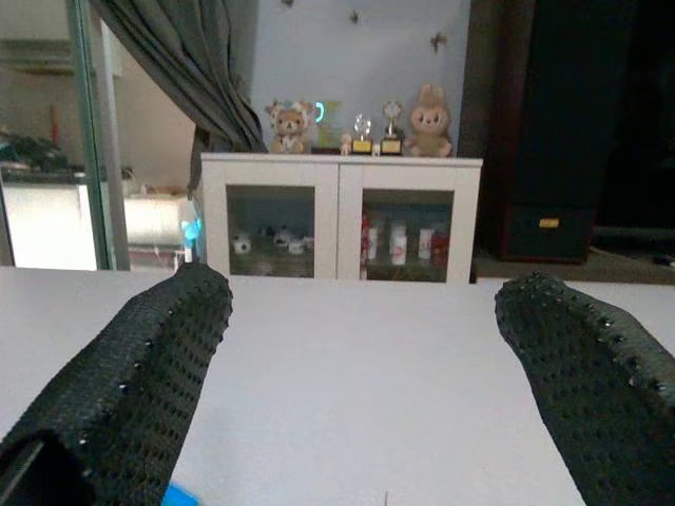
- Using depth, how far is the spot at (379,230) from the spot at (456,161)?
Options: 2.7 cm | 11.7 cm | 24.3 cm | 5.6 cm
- 24.3 cm
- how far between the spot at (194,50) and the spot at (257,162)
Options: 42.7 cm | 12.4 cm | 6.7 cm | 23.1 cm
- 42.7 cm
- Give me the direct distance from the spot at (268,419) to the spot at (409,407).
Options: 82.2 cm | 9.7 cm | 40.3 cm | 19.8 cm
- 9.7 cm
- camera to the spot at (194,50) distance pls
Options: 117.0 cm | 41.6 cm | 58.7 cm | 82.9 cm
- 117.0 cm
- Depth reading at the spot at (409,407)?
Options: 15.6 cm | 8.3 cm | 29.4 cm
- 29.4 cm
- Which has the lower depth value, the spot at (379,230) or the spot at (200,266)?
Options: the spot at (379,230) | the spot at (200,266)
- the spot at (200,266)
